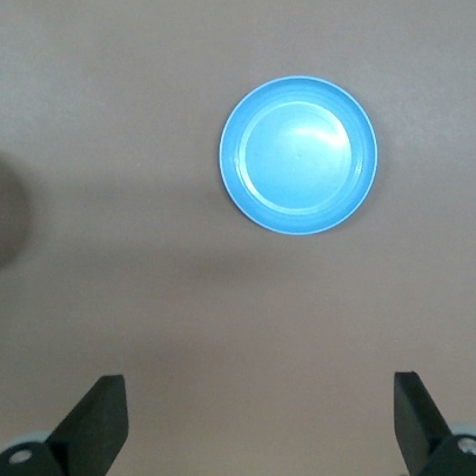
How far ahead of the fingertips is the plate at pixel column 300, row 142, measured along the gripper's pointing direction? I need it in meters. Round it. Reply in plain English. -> Close to 0.43 m.
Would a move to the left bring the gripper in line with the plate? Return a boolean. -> false
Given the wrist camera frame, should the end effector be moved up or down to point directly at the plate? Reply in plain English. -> Up, in its own frame.
